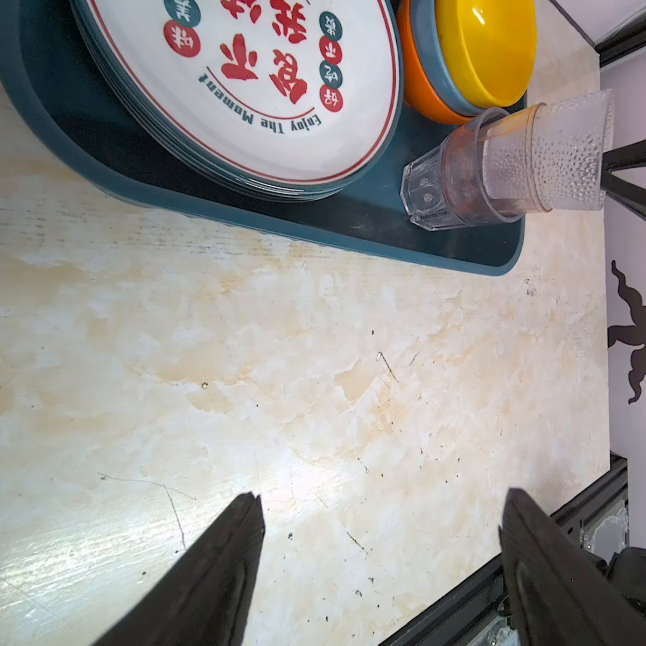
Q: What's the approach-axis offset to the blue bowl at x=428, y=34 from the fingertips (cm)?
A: 25.4 centimeters
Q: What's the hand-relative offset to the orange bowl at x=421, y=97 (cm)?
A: right: 4.1 centimeters; up: 9.9 centimeters; forward: 27.5 centimeters
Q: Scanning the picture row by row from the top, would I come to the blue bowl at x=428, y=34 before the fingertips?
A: yes
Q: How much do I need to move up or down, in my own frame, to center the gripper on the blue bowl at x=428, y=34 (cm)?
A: up: 13.6 centimeters
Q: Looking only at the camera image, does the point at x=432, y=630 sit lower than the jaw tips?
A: yes
